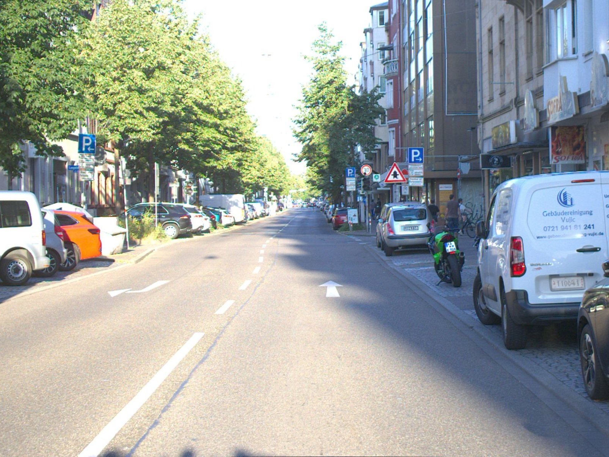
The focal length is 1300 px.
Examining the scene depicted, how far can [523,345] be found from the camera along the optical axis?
13432 mm

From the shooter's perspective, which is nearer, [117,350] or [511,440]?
[511,440]

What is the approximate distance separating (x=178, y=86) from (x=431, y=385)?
48.7 m

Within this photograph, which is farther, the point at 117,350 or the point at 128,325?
the point at 128,325

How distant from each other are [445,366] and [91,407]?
3951mm

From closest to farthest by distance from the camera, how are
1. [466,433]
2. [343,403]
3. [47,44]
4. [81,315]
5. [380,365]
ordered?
[466,433] → [343,403] → [380,365] → [81,315] → [47,44]

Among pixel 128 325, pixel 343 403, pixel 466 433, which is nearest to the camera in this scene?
pixel 466 433

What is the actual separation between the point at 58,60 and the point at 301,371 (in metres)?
21.2

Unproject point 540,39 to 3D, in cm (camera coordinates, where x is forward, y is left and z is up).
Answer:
(3945, -715, 570)

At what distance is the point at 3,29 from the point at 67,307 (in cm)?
1347

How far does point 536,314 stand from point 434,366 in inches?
49.0

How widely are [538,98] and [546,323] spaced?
89.8ft

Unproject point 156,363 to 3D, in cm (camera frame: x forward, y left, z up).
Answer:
(1290, 146, -133)

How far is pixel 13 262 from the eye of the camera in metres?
25.0

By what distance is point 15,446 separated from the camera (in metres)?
8.43

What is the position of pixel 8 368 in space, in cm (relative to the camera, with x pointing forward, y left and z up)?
(1256, 284, -133)

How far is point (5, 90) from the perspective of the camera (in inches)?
1284

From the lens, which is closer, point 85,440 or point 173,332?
point 85,440

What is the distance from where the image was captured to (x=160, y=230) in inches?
2231

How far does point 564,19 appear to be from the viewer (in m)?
34.3

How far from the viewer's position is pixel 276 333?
52.6 feet

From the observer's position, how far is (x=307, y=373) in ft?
39.9

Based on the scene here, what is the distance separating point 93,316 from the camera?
1847 centimetres
